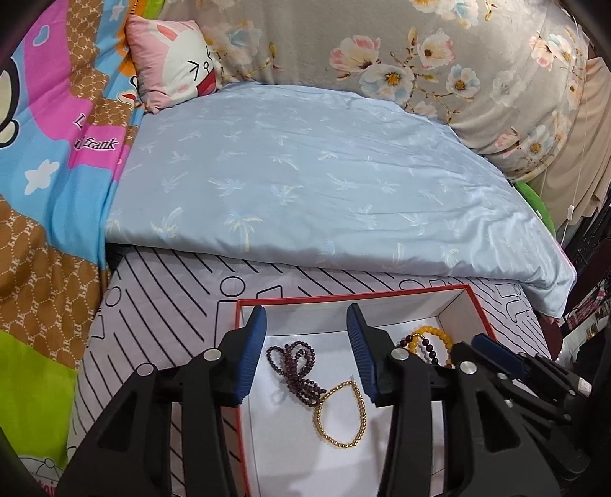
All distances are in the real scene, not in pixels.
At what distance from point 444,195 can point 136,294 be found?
1.711 feet

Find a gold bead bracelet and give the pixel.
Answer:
(339,414)

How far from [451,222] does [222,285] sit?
348 mm

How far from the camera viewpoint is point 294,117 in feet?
1.76

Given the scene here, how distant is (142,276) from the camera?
0.22 meters

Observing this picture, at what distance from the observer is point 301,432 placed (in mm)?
149

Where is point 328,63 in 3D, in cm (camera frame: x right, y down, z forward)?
(8.8, -70.4, 68.9)

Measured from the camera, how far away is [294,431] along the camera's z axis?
14.9cm

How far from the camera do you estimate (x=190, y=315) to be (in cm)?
20.3

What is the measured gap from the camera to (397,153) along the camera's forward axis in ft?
1.62

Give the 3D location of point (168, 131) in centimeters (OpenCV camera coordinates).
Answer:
(-28.8, -24.5, 38.9)

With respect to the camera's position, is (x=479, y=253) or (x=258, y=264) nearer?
(x=258, y=264)

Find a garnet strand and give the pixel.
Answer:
(295, 363)

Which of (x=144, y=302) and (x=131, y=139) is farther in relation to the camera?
(x=131, y=139)

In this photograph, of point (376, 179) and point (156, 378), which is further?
point (376, 179)

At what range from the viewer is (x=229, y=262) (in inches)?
10.00

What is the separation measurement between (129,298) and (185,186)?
160 mm

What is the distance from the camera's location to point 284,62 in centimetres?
68.5

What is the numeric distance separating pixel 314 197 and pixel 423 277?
0.18m
